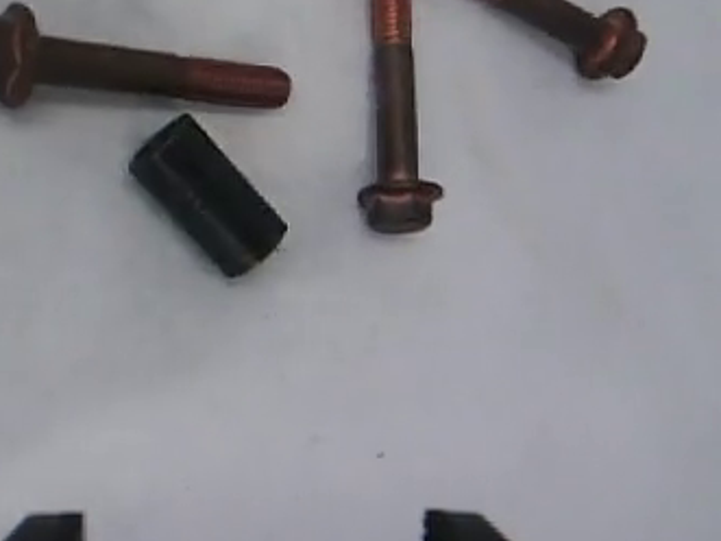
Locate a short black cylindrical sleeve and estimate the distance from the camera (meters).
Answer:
(205, 195), 0.223 meters

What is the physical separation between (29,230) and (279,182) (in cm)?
6.1

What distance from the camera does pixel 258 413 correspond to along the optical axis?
24.0cm

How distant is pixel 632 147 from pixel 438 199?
7.0 cm

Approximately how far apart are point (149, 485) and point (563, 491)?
11.5 centimetres

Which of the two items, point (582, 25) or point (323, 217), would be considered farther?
point (582, 25)

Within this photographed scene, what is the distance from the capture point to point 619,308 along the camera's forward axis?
0.304 meters

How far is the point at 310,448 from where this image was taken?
0.808 ft

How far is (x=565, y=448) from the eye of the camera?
0.287 m

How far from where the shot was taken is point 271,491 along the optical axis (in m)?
0.239

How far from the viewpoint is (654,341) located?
30.9 centimetres

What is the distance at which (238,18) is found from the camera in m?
0.251

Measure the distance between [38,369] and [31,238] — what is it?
27mm

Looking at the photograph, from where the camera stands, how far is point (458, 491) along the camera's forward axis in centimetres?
26.7

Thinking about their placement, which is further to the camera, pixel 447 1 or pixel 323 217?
pixel 447 1

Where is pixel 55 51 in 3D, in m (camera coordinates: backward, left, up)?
(-0.211, 0.061, 0.044)

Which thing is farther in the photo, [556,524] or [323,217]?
[556,524]

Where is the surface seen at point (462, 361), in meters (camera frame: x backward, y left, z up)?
(-0.273, -0.025, -0.023)
